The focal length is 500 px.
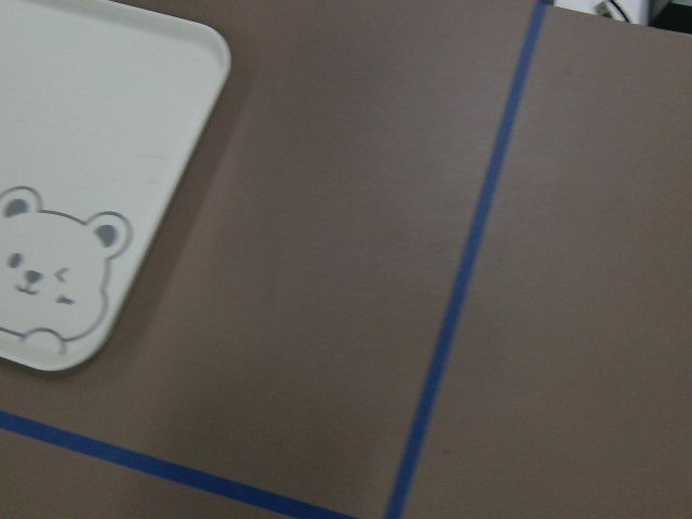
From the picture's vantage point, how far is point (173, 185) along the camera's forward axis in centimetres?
35.4

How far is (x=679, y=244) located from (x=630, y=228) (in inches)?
1.34

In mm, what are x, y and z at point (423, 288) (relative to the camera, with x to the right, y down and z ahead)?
(52, 21, 338)

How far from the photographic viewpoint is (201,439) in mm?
317

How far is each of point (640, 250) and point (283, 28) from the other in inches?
12.06

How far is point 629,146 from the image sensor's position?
0.358 metres

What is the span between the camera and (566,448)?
12.30 inches

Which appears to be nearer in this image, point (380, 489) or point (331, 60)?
point (380, 489)

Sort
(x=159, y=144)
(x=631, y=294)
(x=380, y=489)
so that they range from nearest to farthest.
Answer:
(x=380, y=489), (x=631, y=294), (x=159, y=144)

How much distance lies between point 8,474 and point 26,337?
0.086 m

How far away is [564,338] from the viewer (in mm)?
328

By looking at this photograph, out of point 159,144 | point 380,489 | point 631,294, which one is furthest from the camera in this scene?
point 159,144

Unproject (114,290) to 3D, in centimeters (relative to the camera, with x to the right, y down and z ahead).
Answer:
(-15.7, 2.2, 33.7)

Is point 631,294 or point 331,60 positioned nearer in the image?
point 631,294

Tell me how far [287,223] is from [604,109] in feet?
0.809

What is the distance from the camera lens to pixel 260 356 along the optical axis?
32.8 centimetres

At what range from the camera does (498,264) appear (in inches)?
13.40

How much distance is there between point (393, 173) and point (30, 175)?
261mm

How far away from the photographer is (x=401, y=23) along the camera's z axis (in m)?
0.386

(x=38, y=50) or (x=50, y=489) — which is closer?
(x=50, y=489)

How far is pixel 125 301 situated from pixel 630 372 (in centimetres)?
33.7

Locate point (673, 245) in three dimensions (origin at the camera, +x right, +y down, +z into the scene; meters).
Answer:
(0.224, -0.008, 0.341)

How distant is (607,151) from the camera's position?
357mm
